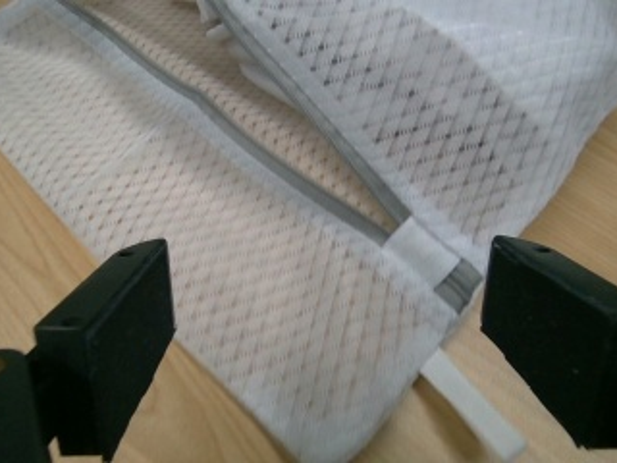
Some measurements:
Of the surface at (303, 155) and the surface at (394, 276), nearest the camera position is the surface at (394, 276).
For the surface at (91, 442) versus the surface at (272, 199), the deeper object is the surface at (272, 199).
The Euclidean distance from the surface at (272, 199) to the surface at (91, 442) measures 125 millimeters.
When the surface at (176, 224) and the surface at (542, 299) are compared by camera distance, the farther is the surface at (176, 224).
Measured from the camera, the surface at (415, 166) is 168 millimeters away.
As the crow flies, the surface at (415, 166) to the surface at (176, 224) is 99 millimeters.
